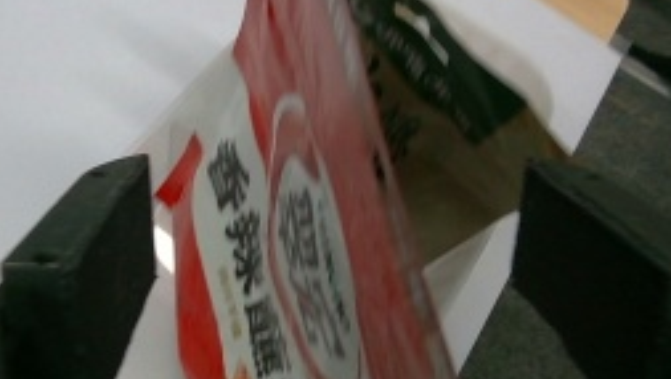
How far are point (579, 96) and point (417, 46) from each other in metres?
0.24

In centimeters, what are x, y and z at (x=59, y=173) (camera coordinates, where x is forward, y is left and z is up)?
(29.1, 14.5, 0.8)

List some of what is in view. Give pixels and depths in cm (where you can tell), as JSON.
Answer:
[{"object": "red packet", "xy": [308, 276]}, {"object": "dark green label", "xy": [415, 64], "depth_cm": 19.7}]

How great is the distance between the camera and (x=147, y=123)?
0.31 meters

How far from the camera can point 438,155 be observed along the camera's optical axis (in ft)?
0.72

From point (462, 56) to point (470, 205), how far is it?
0.243 ft

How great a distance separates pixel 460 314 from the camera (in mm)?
309

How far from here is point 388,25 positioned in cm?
19.2

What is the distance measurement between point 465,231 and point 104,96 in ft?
0.68

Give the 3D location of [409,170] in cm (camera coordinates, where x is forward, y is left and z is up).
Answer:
(23.4, -2.9, 0.8)

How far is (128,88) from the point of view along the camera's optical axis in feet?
1.04

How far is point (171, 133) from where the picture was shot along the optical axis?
30.9 cm

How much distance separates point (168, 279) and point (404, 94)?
0.15 m

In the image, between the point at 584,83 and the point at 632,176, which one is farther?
the point at 632,176

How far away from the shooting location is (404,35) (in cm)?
18.9

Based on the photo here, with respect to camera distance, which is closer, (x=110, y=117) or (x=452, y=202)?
(x=452, y=202)

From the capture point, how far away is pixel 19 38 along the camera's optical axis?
31.3 cm

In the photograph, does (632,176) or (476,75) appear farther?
(632,176)
